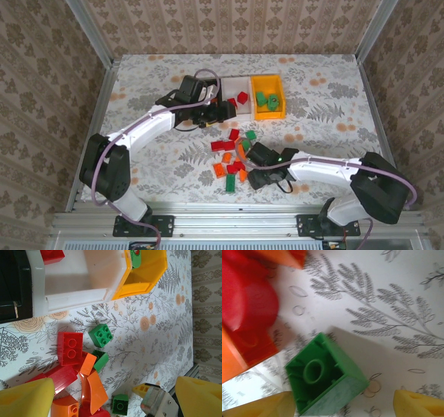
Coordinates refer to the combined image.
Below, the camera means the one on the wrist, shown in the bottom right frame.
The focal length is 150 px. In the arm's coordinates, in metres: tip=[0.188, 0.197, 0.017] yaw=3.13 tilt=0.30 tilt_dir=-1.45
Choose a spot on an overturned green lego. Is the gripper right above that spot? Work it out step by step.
Overturned green lego: pixel (323, 381)
Where the gripper would land: (344, 397)
Gap right in the picture ≈ -0.010 m
Gap up in the picture ≈ 0.017 m
Picture right, in the arm's axes = (cos(yaw), sin(yaw)) = (cos(3.13), sin(3.13)) = (-1.000, 0.012)
Picture up, in the arm's axes = (-sin(yaw), cos(yaw)) = (-0.012, -1.000)
Move = gap right × picture right + gap up × picture up = -0.010 × (-1.000, 0.012) + 0.017 × (-0.012, -1.000) = (0.010, -0.017) m
New position = tip + move = (0.188, 0.197) + (0.010, -0.017) = (0.198, 0.180) m
Length of the move = √(0.010² + (-0.017)²) = 0.01972 m
Lined up (within 0.02 m)? 0.01972 < 0.02, so yes
